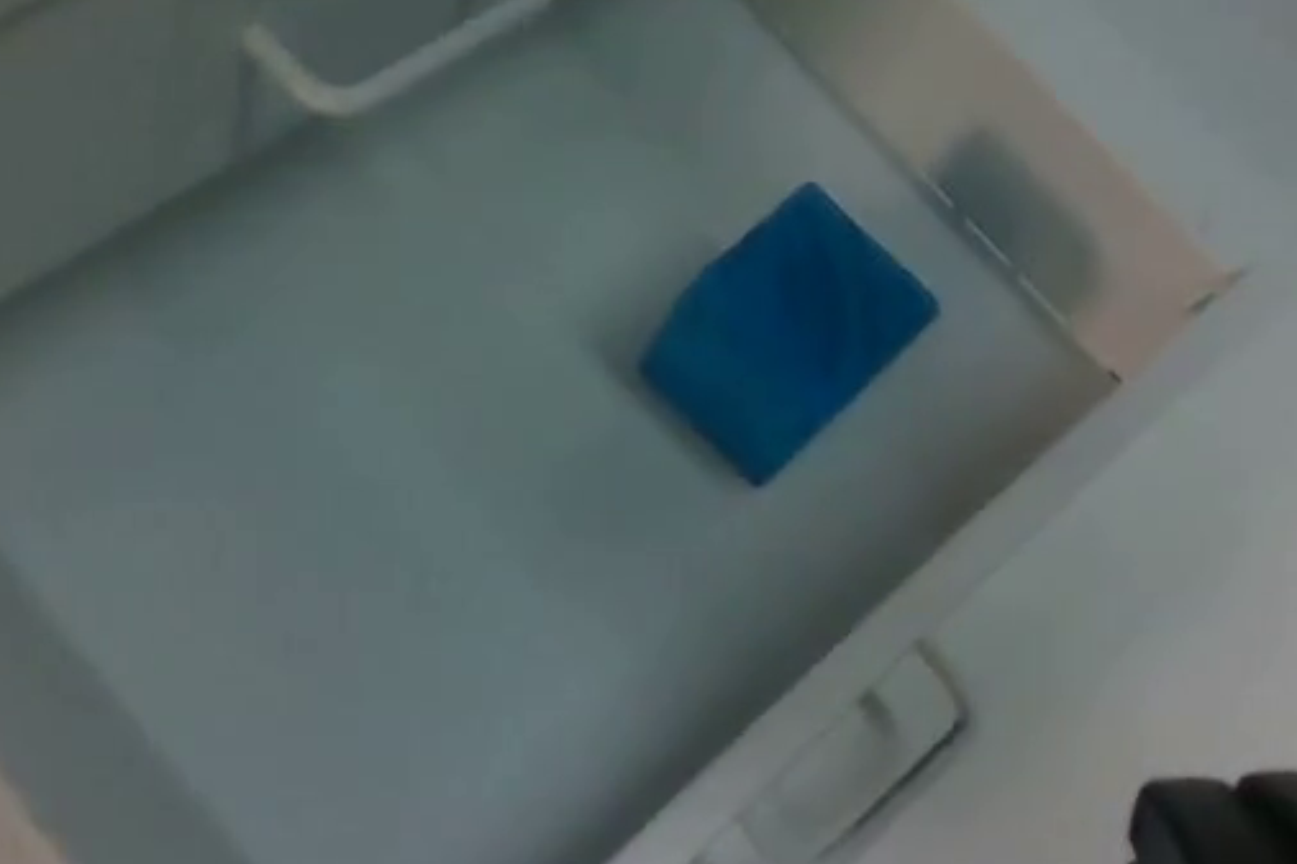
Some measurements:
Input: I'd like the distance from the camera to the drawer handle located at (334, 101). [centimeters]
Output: Along the camera's viewing axis, the drawer handle located at (334, 101) is 32.4 cm out.
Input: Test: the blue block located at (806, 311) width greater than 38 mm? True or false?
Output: True.
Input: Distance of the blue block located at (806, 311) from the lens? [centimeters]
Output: In this image, the depth of the blue block located at (806, 311) is roughly 41.2 cm.
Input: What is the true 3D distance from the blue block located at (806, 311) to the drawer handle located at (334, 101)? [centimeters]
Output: The blue block located at (806, 311) and the drawer handle located at (334, 101) sit about 14.3 cm from each other.
